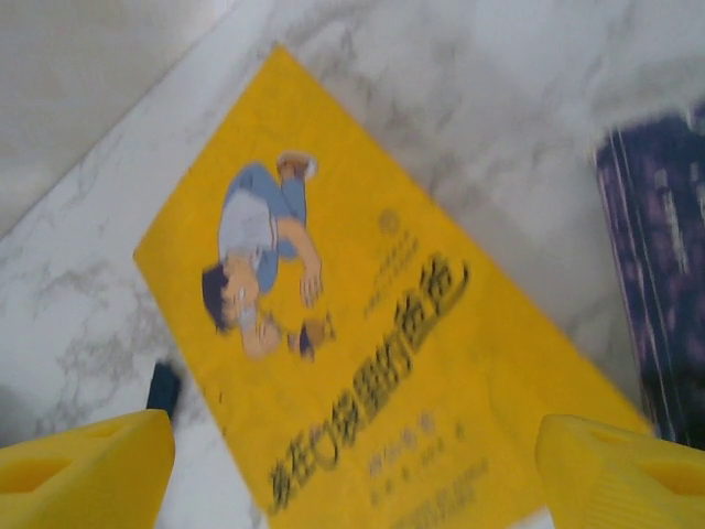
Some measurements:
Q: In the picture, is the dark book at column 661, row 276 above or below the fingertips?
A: above
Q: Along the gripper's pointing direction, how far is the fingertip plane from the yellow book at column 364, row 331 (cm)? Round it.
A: 7 centimetres
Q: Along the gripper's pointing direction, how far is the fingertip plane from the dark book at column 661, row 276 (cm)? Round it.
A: 4 centimetres
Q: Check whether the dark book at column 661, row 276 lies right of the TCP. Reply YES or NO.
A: YES
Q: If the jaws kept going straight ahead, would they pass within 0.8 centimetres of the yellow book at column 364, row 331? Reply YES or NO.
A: NO
